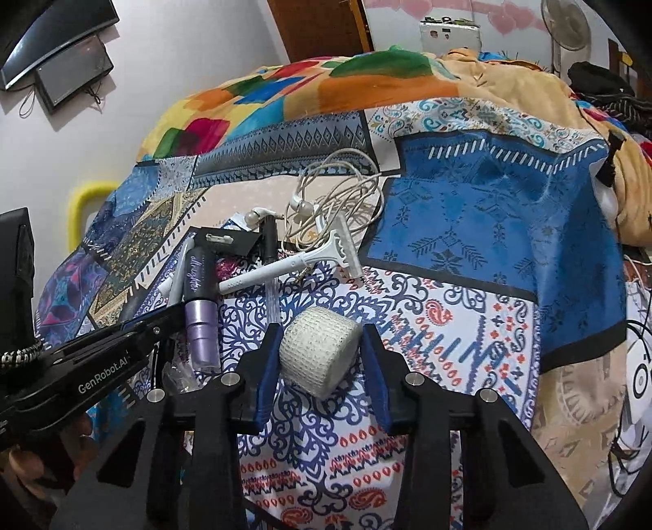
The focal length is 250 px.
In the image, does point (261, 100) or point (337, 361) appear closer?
point (337, 361)

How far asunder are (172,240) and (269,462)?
9.51 inches

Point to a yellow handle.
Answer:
(83, 200)

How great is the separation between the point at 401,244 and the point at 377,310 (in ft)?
0.169

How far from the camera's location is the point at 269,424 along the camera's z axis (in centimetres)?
11.8

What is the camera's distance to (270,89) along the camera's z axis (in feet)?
1.617

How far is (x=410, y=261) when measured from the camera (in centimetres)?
15.3

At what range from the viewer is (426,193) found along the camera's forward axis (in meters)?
0.182

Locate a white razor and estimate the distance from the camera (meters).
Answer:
(309,256), 0.148 meters

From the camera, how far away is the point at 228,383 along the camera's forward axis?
7.3 centimetres

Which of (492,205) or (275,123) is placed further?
(275,123)

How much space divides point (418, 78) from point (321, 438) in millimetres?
388

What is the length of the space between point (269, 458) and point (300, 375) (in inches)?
2.40

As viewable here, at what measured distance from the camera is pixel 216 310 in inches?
6.24

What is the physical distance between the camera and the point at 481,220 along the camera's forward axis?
0.155 meters

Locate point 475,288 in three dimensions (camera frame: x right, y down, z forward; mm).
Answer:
(95, 11, 130)

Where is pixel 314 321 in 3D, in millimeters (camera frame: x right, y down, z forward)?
(-1, 22, 105)

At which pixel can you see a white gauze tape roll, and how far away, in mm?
(317,350), 96 mm

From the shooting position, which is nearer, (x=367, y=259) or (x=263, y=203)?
(x=367, y=259)

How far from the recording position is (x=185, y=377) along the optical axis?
0.145m
